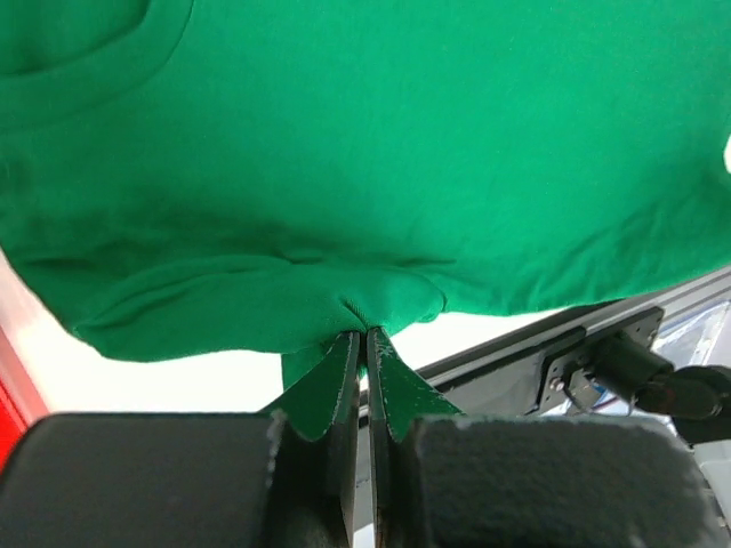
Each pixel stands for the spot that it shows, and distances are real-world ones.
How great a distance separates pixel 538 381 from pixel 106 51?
45.3 cm

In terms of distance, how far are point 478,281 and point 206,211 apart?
0.194 meters

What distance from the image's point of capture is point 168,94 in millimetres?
187

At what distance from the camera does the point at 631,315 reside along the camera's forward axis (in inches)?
20.10

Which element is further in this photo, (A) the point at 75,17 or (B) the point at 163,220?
(B) the point at 163,220

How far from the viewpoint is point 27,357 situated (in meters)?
0.220

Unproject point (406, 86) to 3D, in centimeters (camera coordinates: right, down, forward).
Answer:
(2.1, -10.3, 23.3)

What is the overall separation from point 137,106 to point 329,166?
91 millimetres

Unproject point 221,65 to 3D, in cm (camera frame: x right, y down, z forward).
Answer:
(-6.1, -9.2, 18.9)

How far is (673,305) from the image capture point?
552 mm

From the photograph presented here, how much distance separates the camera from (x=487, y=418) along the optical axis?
35 millimetres

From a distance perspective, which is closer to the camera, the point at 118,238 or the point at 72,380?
the point at 118,238

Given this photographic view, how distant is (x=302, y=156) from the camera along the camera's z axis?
22.6 cm

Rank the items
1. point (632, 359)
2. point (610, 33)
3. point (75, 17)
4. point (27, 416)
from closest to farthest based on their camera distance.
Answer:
point (75, 17)
point (27, 416)
point (610, 33)
point (632, 359)

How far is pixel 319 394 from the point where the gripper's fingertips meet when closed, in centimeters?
6.2

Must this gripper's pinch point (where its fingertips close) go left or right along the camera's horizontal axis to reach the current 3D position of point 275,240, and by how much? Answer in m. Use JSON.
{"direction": "left", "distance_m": 0.046}

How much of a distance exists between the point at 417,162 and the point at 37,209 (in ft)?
0.606

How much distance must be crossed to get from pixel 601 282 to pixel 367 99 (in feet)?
0.848

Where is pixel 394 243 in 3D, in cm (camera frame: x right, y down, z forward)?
(1.8, -2.5, 27.7)

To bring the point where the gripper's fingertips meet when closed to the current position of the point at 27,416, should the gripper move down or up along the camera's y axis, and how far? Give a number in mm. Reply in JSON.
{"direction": "down", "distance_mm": 51}

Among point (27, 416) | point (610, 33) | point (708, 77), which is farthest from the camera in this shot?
point (708, 77)

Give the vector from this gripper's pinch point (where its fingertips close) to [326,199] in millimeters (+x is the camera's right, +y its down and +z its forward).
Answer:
(-19, -63, 93)

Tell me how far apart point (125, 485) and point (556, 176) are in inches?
13.40

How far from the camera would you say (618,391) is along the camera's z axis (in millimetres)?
476

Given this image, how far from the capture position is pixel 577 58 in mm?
279

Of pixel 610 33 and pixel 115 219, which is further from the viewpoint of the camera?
pixel 610 33

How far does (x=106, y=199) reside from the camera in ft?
0.639
